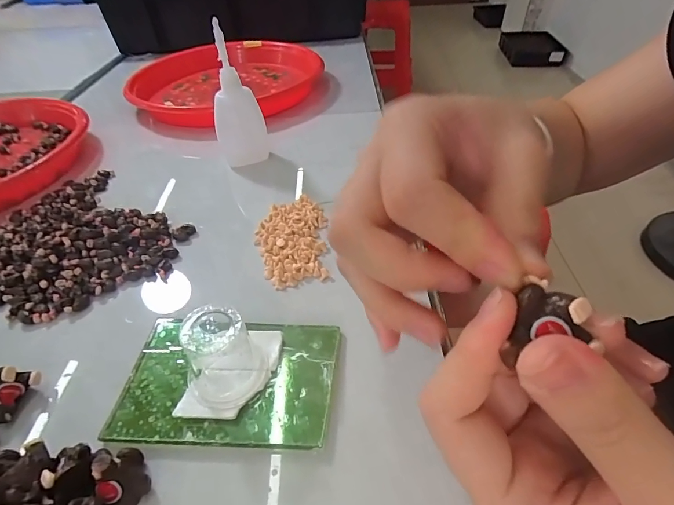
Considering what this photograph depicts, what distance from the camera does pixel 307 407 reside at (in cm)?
17.9

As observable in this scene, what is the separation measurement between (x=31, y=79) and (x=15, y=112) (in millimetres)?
1002

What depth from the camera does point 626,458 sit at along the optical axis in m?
0.094

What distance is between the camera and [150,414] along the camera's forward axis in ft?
0.591

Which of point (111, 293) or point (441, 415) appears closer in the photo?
point (441, 415)

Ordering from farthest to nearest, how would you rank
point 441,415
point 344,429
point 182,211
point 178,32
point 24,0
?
point 24,0 > point 178,32 > point 182,211 > point 344,429 > point 441,415

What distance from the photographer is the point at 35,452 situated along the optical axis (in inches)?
6.21

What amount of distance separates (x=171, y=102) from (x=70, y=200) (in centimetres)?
22.0

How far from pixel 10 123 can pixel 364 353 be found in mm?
490

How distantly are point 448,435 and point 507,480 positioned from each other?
0.064ft

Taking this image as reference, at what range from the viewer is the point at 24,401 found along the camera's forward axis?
0.188 meters

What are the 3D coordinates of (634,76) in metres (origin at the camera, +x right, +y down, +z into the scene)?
(0.204, -0.121, 0.272)

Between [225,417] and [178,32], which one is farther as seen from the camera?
[178,32]

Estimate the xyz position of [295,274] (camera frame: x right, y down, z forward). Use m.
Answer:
(-0.026, 0.014, 0.247)

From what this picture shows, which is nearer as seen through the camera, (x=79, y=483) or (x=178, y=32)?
(x=79, y=483)

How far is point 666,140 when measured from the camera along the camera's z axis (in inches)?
10.70

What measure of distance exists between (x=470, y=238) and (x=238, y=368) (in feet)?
0.434

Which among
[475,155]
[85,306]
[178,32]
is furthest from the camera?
[178,32]

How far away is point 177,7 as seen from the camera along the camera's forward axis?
2.006 feet

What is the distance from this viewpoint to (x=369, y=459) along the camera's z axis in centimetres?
16.7

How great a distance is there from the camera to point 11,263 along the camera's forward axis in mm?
255

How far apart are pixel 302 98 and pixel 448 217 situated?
37.8cm

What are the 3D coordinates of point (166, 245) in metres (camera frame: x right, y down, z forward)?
(-0.121, -0.005, 0.271)
